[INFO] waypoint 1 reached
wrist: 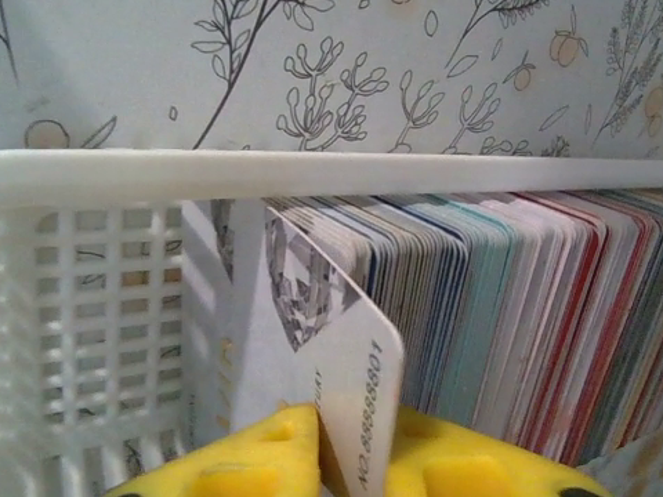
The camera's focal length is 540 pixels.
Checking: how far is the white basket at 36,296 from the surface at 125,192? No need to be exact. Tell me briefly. Estimated: 47 millimeters.
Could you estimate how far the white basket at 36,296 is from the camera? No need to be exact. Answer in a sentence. The camera is 118 millimeters from the white basket at 36,296.
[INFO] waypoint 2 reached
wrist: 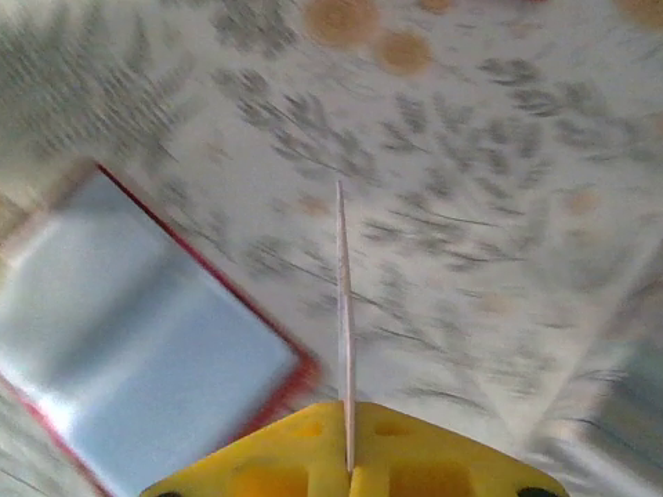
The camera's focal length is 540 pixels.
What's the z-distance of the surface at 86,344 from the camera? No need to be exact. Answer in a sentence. The camera is 251 millimeters from the surface at 86,344.
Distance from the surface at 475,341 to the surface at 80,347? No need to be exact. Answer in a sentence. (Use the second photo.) They're about 182 millimeters apart.
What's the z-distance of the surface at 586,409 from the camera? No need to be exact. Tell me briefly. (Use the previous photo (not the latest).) 155 millimeters.
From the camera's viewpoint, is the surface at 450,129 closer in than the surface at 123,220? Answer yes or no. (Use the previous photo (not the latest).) No
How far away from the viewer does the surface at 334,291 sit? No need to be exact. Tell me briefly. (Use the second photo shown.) 258 millimeters or so.
